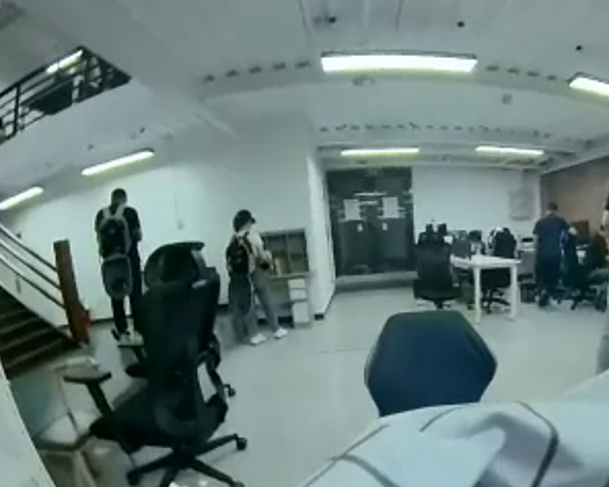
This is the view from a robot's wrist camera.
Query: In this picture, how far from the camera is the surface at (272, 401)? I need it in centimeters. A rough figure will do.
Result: 209
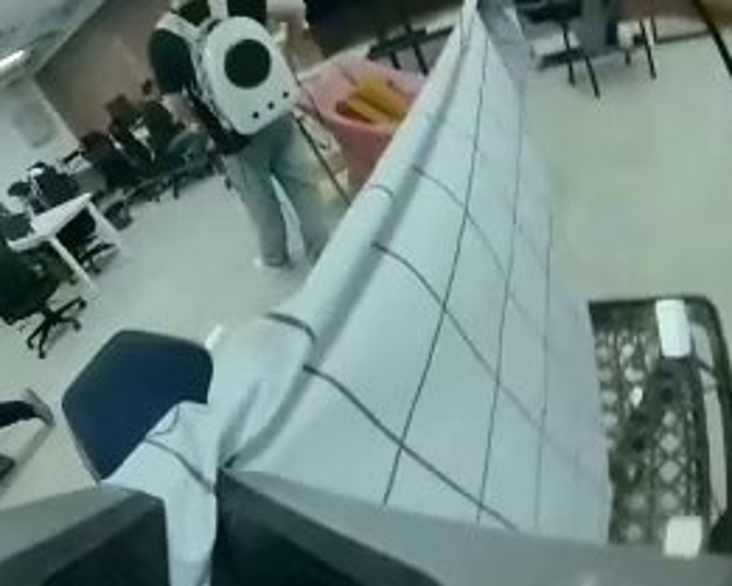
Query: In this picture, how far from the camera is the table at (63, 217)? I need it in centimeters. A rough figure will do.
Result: 285
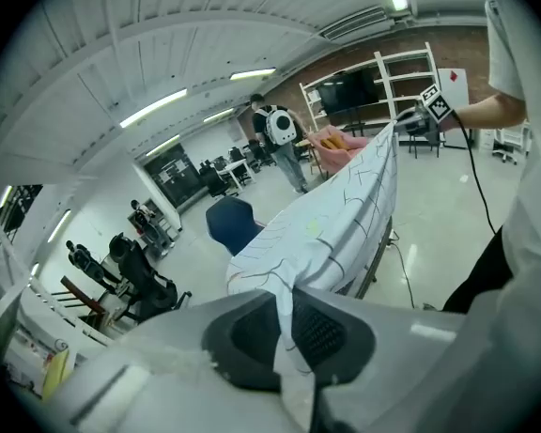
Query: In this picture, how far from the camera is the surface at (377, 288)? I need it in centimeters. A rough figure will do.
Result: 83
